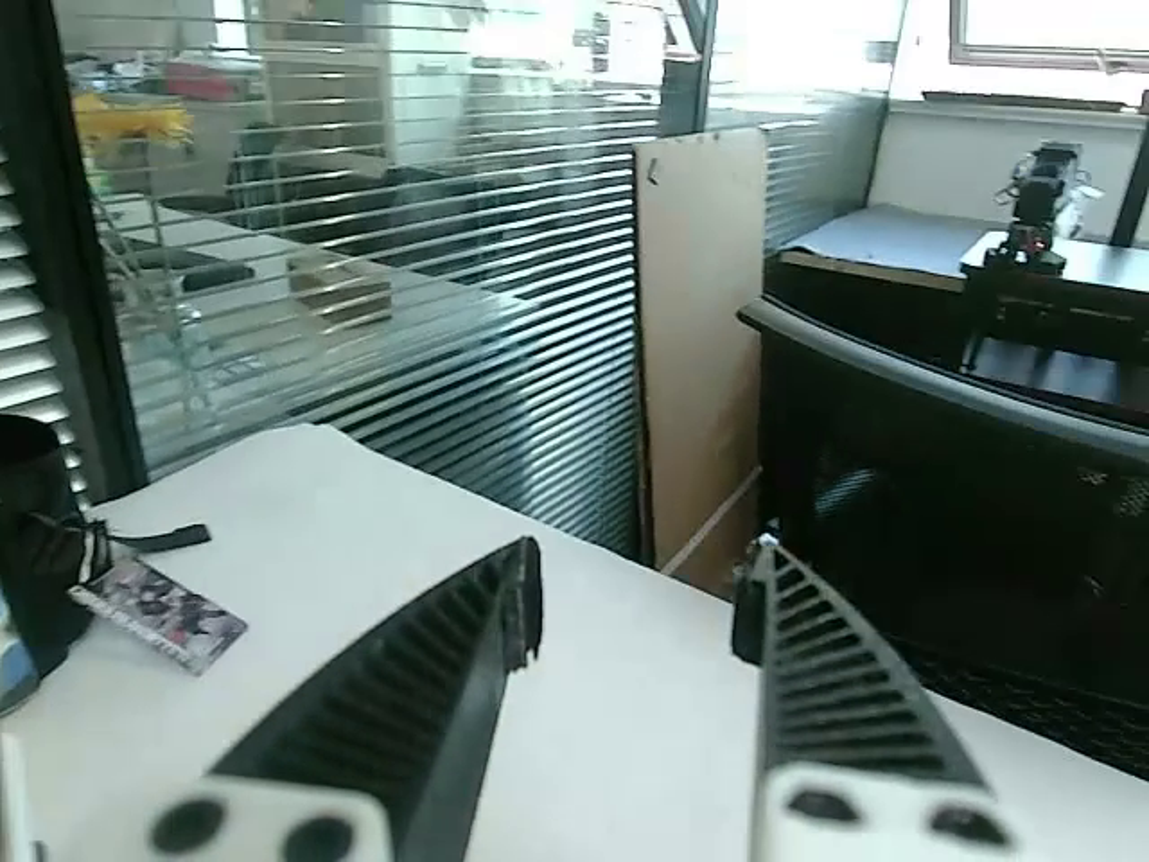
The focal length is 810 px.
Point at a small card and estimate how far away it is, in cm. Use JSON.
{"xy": [160, 615], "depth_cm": 52.9}
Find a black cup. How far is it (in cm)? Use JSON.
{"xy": [27, 557], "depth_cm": 48.0}
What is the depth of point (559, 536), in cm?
64.8
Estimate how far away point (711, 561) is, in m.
1.397
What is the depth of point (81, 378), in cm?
65.4
